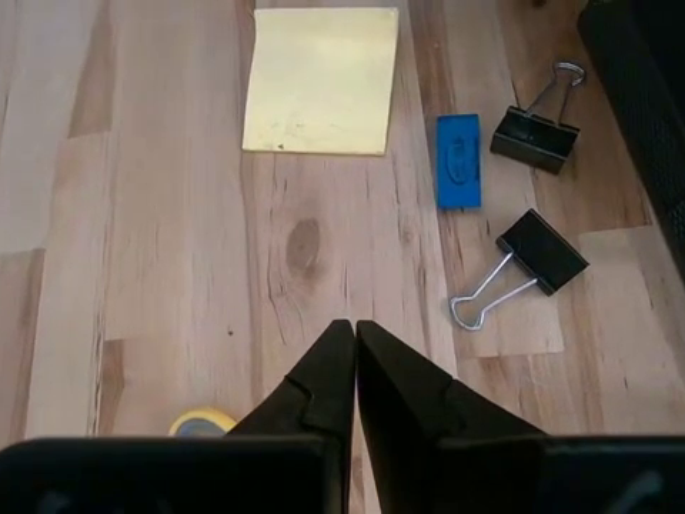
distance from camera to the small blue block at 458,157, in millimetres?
218 millimetres.

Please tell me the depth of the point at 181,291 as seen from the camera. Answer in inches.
9.2 inches.

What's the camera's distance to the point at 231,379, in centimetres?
21.7 centimetres.

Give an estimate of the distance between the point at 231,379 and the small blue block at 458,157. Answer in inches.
5.9 inches.

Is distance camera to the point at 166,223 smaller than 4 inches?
No.

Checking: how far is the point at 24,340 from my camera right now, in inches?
9.6 inches.

